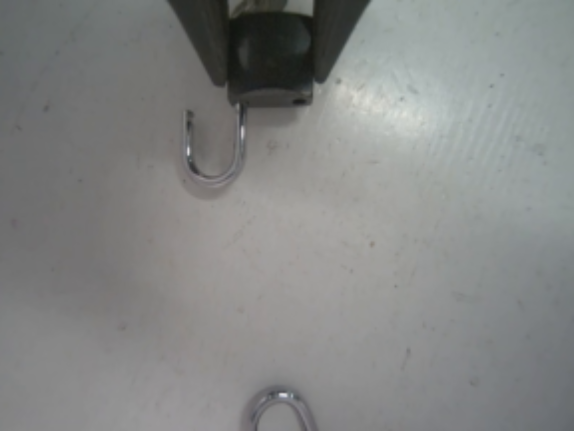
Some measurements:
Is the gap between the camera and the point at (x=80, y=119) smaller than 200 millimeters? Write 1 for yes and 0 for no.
1
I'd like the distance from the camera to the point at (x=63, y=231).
The depth of the point at (x=63, y=231) is 95 millimeters.
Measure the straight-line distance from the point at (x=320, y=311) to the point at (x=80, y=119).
The direct distance between the point at (x=320, y=311) and the point at (x=80, y=119) works out to 124 millimeters.
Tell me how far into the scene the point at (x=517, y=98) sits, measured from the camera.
The point at (x=517, y=98) appears at a camera distance of 103 millimeters.
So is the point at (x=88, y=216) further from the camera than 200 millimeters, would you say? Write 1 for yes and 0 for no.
0
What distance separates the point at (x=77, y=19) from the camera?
The distance from the camera to the point at (x=77, y=19) is 91 millimeters.
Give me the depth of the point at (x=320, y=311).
From the viewpoint of this photo, the point at (x=320, y=311) is 103 millimeters away.
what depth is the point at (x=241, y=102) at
Seen from the camera, the point at (x=241, y=102) lies at a depth of 88 millimeters.
